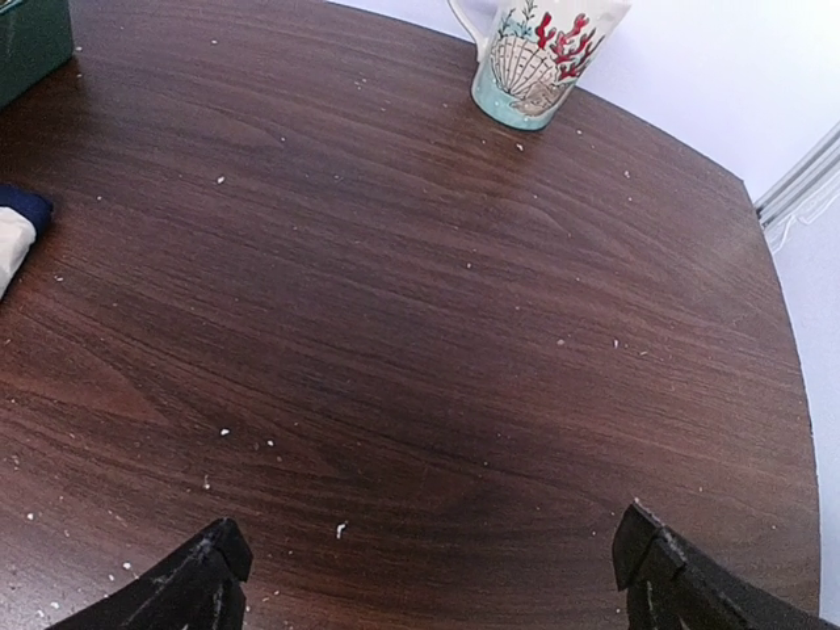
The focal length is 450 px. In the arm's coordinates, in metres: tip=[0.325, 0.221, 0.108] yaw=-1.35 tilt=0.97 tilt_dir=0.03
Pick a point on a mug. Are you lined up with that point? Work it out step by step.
Mug: pixel (544, 42)
Going straight down, the gripper lands at: (376, 548)
Error right in the picture ≈ 0.090 m
Error up in the picture ≈ 0.302 m
Picture right, in the arm's axes = (cos(yaw), sin(yaw)) = (cos(-1.35), sin(-1.35)) = (0.219, -0.976)
Picture up, in the arm's axes = (-sin(yaw), cos(yaw)) = (0.976, 0.219)
Move = error right × picture right + error up × picture up = 0.090 × (0.219, -0.976) + 0.302 × (0.976, 0.219) = (0.314, -0.022) m
New position = tip + move = (0.325, 0.221) + (0.314, -0.022) = (0.639, 0.199) m
Length of the move = √(0.314² + (-0.022)²) = 0.315 m
Lined up (within 0.02 m)? 0.315 ≥ 0.02, so no
